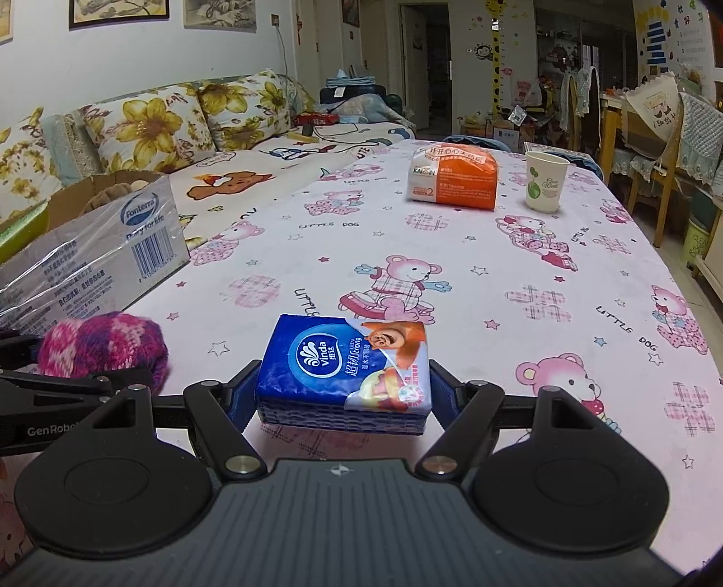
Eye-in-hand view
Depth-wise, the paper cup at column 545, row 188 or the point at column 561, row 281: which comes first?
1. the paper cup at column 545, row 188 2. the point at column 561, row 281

2.

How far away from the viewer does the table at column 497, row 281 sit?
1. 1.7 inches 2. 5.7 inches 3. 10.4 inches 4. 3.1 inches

3.

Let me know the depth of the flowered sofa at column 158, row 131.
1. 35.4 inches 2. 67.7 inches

1.

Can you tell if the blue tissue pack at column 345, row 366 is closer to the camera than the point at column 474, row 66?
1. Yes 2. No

1.

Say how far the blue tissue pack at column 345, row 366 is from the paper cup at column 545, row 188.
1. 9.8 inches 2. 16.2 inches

2.

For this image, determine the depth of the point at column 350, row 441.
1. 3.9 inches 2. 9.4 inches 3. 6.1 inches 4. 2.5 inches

3.

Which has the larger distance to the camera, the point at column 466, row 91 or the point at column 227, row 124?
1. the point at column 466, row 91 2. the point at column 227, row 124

1.

